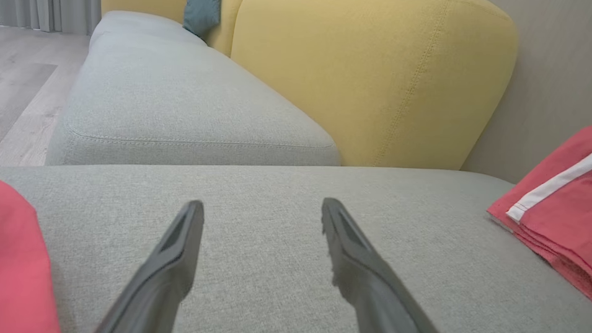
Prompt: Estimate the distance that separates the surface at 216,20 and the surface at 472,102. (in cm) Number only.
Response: 133.9

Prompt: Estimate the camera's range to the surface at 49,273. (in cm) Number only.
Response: 13.5

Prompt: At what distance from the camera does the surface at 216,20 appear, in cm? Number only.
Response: 157.5

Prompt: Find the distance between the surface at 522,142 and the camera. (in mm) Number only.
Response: 732

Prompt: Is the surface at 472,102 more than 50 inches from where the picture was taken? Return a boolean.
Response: false

